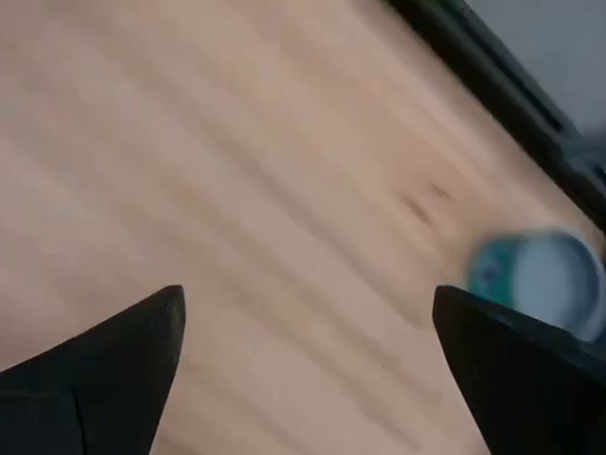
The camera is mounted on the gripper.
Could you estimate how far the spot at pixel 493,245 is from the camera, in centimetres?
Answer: About 24.6cm from the camera.
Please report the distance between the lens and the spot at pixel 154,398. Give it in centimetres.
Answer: 8.4cm or so.
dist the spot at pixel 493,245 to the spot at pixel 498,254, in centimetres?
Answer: My estimate is 1.0cm.
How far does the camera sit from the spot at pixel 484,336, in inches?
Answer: Depth: 3.5in.
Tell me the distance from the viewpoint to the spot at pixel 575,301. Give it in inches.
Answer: Depth: 9.3in.
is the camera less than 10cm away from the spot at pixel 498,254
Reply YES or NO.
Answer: NO.
